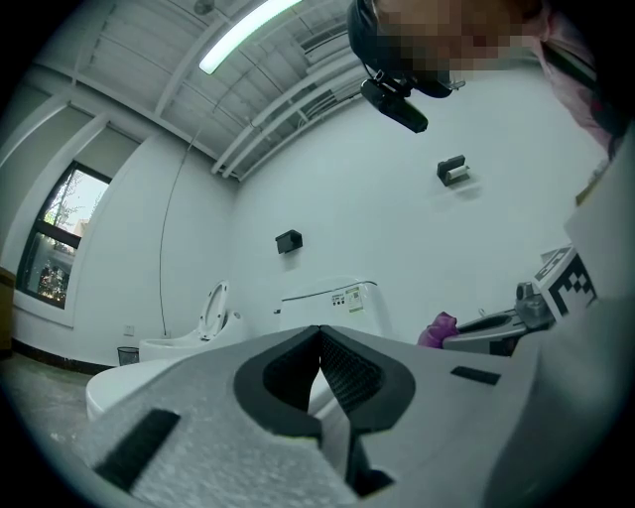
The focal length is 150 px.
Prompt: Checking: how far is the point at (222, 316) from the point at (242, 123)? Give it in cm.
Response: Around 239.9 cm, point to point.

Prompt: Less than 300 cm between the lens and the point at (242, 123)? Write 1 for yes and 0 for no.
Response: 1

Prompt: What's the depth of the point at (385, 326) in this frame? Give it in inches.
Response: About 16.0 in from the camera.

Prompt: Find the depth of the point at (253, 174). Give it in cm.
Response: 203.1 cm.

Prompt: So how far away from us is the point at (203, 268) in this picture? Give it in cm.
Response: 141.9 cm, roughly.

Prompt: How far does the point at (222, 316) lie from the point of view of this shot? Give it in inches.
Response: It's 29.7 in away.

